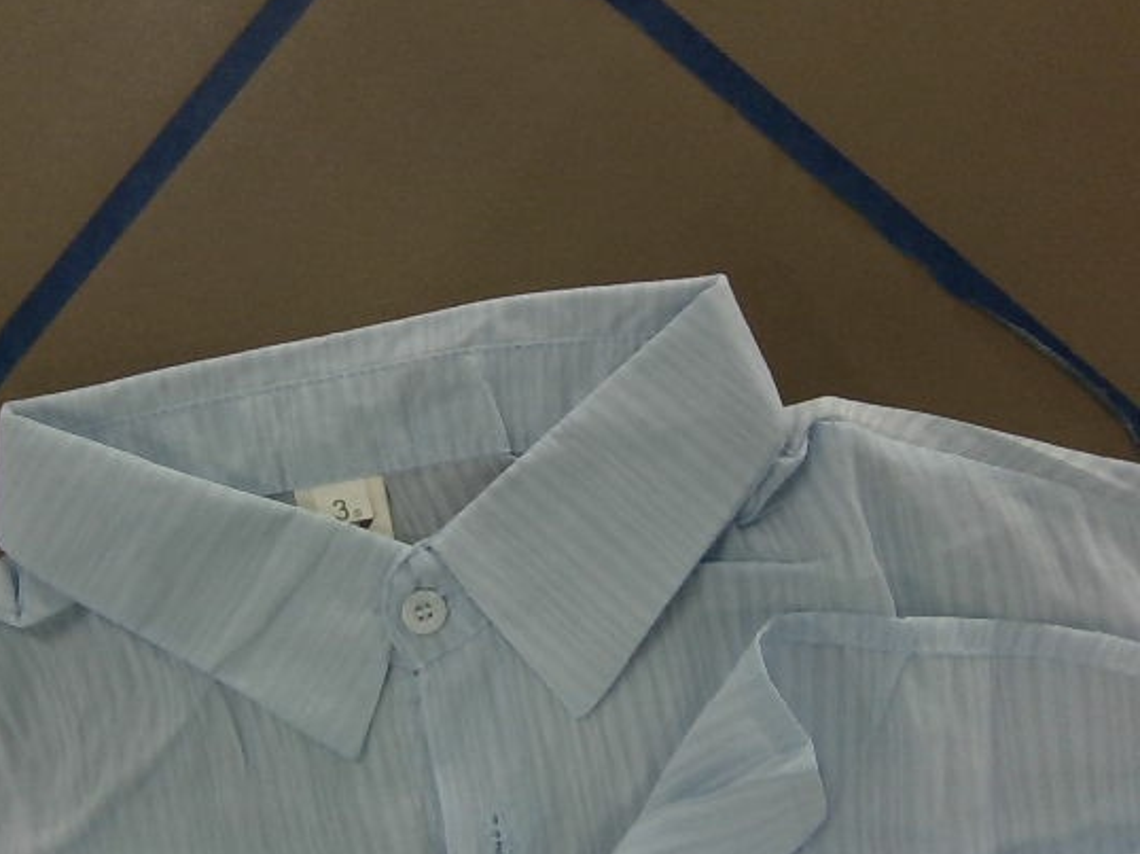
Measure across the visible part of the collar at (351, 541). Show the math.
Physical size ≈ 19.5 cm
Endpoints: (67, 594), (765, 464)
Apparent size = √((765 − 67)² + (594 − 464)²) = 710 px
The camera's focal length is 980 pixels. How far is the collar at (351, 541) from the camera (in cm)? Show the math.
Distance = focal length × physical size ÷ apparent size = 980 × 19.5 ÷ 710 = 26.9 cm
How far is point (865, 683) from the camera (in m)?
0.27
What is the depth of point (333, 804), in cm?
27.3
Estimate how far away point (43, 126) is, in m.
0.28
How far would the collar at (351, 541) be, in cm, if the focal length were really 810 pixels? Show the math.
Distance = focal length × physical size ÷ apparent size = 810 × 19.5 ÷ 710 = 22.2 cm
